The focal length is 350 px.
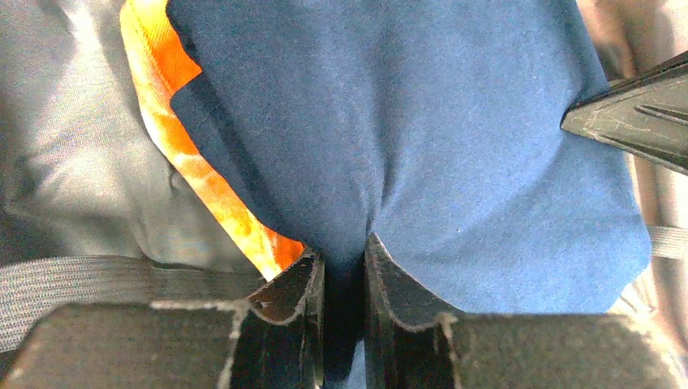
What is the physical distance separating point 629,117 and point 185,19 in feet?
0.719

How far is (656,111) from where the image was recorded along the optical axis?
17.9cm

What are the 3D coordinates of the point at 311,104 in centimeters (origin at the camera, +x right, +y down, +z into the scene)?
(-1.4, -3.4, 12.9)

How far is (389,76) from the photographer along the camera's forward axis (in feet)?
0.476

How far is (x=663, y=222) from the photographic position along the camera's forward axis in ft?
0.858

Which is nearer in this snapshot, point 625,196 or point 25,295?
point 25,295

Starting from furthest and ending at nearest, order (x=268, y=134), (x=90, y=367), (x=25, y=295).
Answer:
(x=268, y=134) → (x=25, y=295) → (x=90, y=367)

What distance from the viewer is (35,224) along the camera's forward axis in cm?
12.1

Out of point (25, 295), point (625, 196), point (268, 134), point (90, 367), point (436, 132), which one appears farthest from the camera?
point (625, 196)

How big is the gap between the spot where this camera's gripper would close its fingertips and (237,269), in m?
0.059

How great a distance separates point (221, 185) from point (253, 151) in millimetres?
22

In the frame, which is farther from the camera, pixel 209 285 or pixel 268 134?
pixel 209 285

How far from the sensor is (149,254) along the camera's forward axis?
146 millimetres

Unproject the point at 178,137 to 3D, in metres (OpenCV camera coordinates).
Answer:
(-0.064, -0.023, 0.131)

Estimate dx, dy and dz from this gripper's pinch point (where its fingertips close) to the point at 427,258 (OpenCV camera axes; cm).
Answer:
(3.6, 1.0, 0.9)

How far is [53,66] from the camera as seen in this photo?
0.420ft

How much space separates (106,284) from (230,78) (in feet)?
0.250

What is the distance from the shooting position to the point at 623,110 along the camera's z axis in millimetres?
187

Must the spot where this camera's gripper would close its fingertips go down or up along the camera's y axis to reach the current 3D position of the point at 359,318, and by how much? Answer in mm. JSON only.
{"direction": "down", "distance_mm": 24}

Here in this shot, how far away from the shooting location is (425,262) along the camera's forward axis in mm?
158

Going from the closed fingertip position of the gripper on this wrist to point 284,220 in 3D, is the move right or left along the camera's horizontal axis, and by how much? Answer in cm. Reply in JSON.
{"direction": "left", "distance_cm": 2.2}

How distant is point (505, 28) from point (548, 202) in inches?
3.74

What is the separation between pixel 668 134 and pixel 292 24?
20.0cm

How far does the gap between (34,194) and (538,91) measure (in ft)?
0.756

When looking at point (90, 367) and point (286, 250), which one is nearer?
point (90, 367)

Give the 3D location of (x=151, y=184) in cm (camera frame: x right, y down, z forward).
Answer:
(-8.2, -0.6, 14.3)

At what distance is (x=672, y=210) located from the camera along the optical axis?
0.257 metres
